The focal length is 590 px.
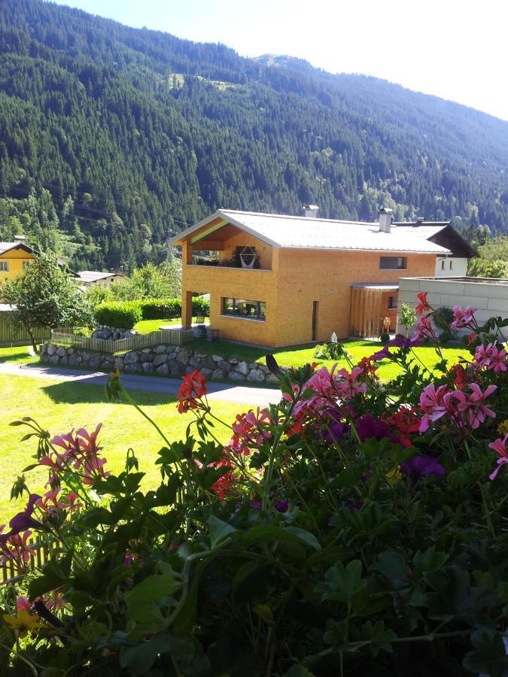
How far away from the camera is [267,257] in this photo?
2016cm

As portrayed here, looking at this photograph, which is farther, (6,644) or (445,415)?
(445,415)

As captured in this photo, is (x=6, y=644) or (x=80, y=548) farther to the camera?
(x=80, y=548)

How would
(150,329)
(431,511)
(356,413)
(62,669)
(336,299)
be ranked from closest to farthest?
(62,669)
(431,511)
(356,413)
(336,299)
(150,329)

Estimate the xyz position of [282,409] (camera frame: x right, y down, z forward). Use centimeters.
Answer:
(6, 14, 114)

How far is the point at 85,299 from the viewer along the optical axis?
90.9ft

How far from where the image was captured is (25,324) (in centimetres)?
2672

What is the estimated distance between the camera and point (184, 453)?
114 centimetres

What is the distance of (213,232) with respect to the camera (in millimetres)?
21594

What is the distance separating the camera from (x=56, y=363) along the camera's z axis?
958 inches

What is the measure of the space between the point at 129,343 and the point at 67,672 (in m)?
22.3

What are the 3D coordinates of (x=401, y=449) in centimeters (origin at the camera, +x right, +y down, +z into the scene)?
(26, 20, 105)

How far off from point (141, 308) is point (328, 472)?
27.2 metres

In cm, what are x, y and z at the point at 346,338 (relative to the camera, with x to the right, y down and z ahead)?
(341, 1, 2173)

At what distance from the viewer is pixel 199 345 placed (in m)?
20.6

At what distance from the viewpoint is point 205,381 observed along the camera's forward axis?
4.65 ft

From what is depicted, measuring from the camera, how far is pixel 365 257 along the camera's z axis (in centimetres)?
2214

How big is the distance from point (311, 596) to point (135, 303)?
90.7 ft

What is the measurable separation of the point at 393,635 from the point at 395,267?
23934mm

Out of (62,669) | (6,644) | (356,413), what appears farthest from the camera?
(356,413)

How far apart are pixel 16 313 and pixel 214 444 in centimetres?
2751

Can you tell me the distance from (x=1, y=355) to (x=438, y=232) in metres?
22.5
